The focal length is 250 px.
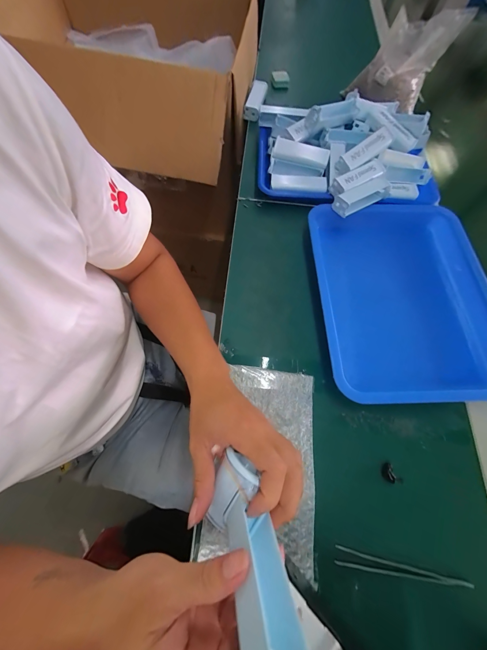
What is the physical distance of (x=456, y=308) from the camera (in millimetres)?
406

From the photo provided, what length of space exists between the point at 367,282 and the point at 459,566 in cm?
41.6

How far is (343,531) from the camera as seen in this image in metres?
0.29

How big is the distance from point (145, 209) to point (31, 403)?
24.1 centimetres

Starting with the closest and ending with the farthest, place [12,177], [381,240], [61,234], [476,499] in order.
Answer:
[12,177] → [61,234] → [476,499] → [381,240]

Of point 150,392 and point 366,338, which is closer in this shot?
point 150,392

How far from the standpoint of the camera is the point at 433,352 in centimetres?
43.3

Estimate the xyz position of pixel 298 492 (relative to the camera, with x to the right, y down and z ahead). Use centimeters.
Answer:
(4.5, 13.7, 20.8)

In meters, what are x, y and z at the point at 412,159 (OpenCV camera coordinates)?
(0.323, -0.316, 0.484)

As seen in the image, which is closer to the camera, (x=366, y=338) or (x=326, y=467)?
(x=326, y=467)

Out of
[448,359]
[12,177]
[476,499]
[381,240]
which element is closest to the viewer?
[12,177]

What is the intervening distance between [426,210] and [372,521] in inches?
18.97

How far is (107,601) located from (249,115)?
767 mm

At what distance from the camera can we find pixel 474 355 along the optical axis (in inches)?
15.18

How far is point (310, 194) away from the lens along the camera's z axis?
1.491ft

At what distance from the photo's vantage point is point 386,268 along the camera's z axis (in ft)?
1.57

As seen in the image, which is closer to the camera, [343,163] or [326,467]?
[326,467]

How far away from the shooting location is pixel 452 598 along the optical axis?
26.1 cm

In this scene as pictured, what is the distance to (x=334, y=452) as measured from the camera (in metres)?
0.33

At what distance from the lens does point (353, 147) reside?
446mm

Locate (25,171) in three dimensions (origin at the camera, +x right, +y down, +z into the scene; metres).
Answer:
(-0.153, -0.108, 0.178)

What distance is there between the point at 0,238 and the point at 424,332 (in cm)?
56.1

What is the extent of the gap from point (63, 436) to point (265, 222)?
1.447ft
